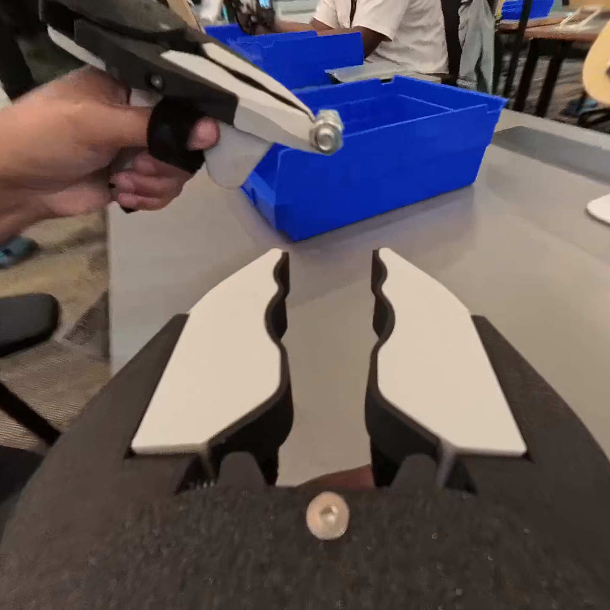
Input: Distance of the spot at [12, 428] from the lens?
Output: Maybe 42.8 in.
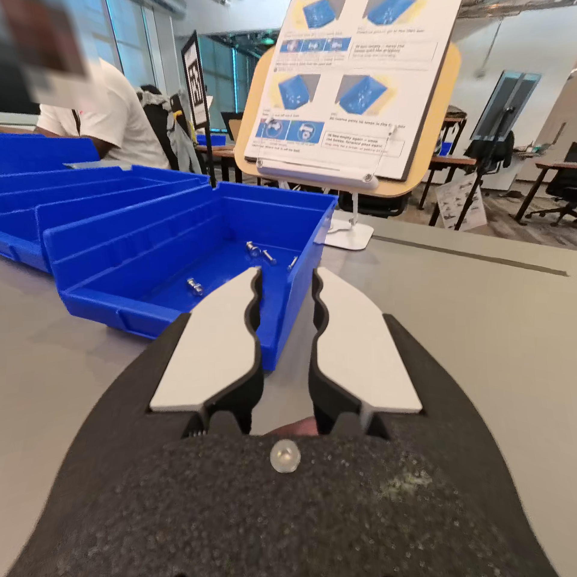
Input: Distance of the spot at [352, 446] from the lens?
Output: Maybe 2.0 in.
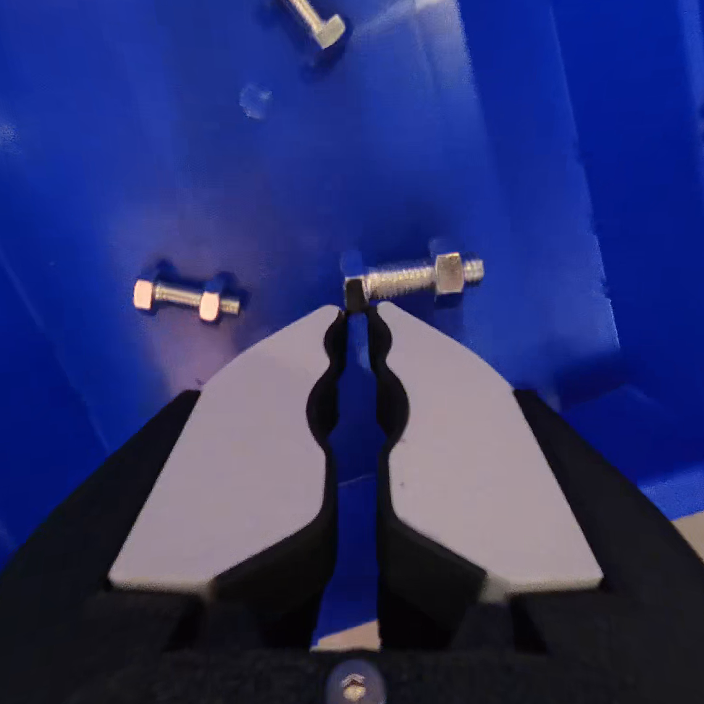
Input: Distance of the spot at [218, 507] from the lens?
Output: Maybe 2.9 in.
